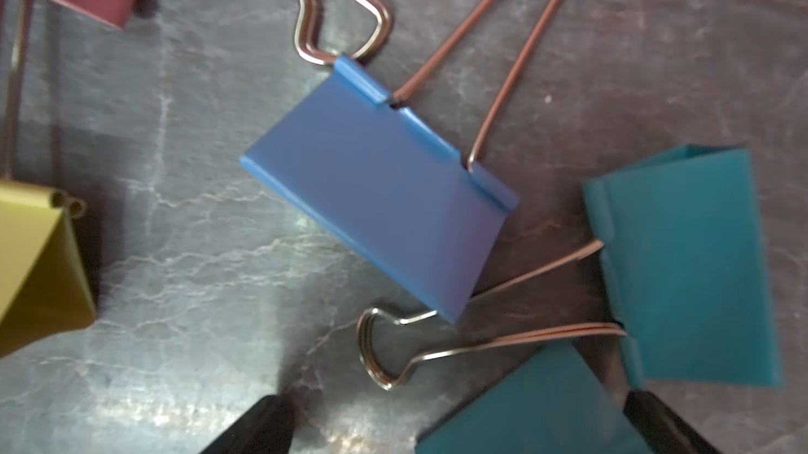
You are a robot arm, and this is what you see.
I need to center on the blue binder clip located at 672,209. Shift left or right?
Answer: Going by the photo, right.
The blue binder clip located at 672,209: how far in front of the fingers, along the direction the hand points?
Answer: Around 0.4 inches forward.
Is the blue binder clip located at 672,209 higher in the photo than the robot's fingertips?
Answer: Yes.
